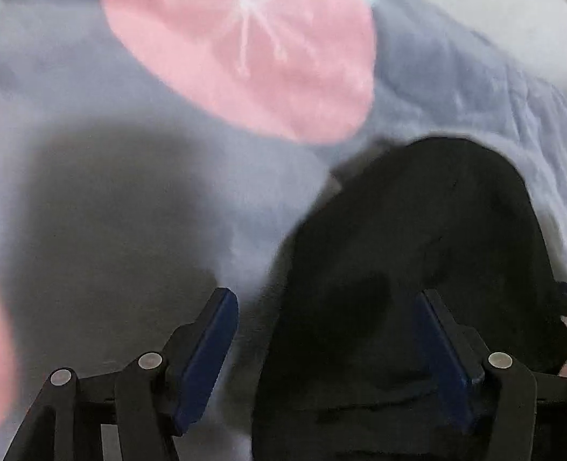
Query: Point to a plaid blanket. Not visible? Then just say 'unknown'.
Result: unknown
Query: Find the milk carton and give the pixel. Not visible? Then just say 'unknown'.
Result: unknown
Query: Could you tell me how far apart the blanket @ (82, 161) and the spot at pixel (274, 430) really are? Use inches. Not visible? Then just say 'unknown'.
Result: around 5.7 inches
